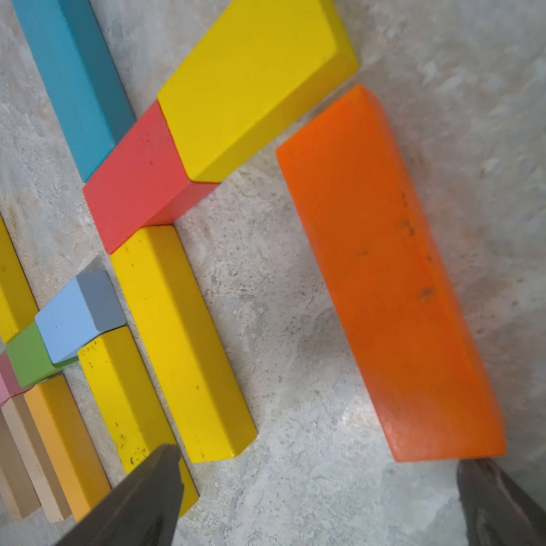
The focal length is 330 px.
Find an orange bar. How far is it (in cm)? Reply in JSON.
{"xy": [387, 276], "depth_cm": 8.2}
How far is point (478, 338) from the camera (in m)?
0.089
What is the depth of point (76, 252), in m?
0.182
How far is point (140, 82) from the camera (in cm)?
13.5
